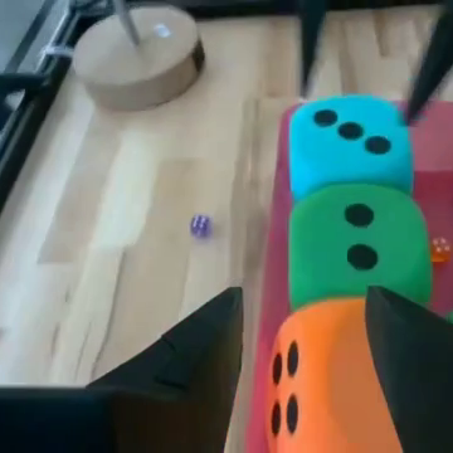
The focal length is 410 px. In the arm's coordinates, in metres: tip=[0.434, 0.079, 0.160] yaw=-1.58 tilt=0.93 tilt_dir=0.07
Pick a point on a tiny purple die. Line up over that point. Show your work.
Tiny purple die: at (200, 220)
Spot straight below the gripper: (314, 373)
Error right in the image ≈ -0.085 m
Error up in the image ≈ 0.142 m
Image right, in the arm's axes = (cos(yaw), sin(yaw)) = (cos(-1.58), sin(-1.58)) = (-0.009, -1.000)
Image up, in the arm's axes = (-sin(yaw), cos(yaw)) = (1.000, -0.009)
Move = error right × image right + error up × image up = -0.085 × (-0.009, -1.000) + 0.142 × (1.000, -0.009) = (0.143, 0.084) m
New position = tip + move = (0.434, 0.079) + (0.143, 0.084) = (0.577, 0.163) m
Length of the move = √(0.143² + 0.084²) = 0.166 m
Lined up before the move (within 0.02 m)? 0.166 ≥ 0.02, so no
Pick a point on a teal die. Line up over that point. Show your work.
Teal die: at (349, 132)
Spot straight below the gripper: (314, 373)
Error right in the image ≈ 0.032 m
Error up in the image ≈ 0.158 m
Image right, in the arm's axes = (cos(yaw), sin(yaw)) = (cos(-1.58), sin(-1.58)) = (-0.009, -1.000)
Image up, in the arm's axes = (-sin(yaw), cos(yaw)) = (1.000, -0.009)
Move = error right × image right + error up × image up = 0.032 × (-0.009, -1.000) + 0.158 × (1.000, -0.009) = (0.158, -0.033) m
New position = tip + move = (0.434, 0.079) + (0.158, -0.033) = (0.592, 0.046) m
Length of the move = √(0.158² + (-0.033)²) = 0.161 m
Lined up before the move (within 0.02 m)? 0.161 ≥ 0.02, so no
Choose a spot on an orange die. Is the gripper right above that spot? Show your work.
Orange die: at (326, 407)
Spot straight below the gripper: (314, 373)
Error right in the image ≈ 0.004 m
Error up in the image ≈ -0.014 m
Image right, in the arm's axes = (cos(yaw), sin(yaw)) = (cos(-1.58), sin(-1.58)) = (-0.009, -1.000)
Image up, in the arm's axes = (-sin(yaw), cos(yaw)) = (1.000, -0.009)
Move = error right × image right + error up × image up = 0.004 × (-0.009, -1.000) + (-0.014) × (1.000, -0.009) = (-0.014, -0.004) m
New position = tip + move = (0.434, 0.079) + (-0.014, -0.004) = (0.420, 0.075) m
Length of the move = √((-0.014)² + (-0.004)²) = 0.015 m
Lined up (within 0.02 m)? 0.015 < 0.02, so yes
